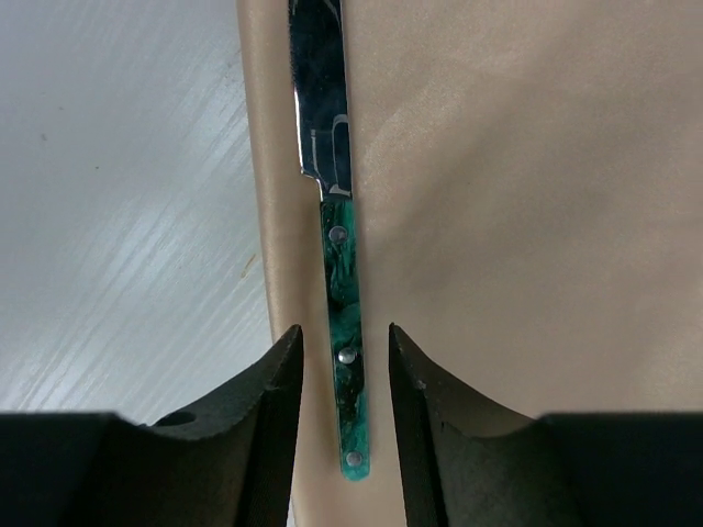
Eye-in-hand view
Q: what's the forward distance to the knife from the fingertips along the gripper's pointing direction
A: 6.7 centimetres.
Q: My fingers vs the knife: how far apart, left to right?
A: Left 0.9 centimetres.
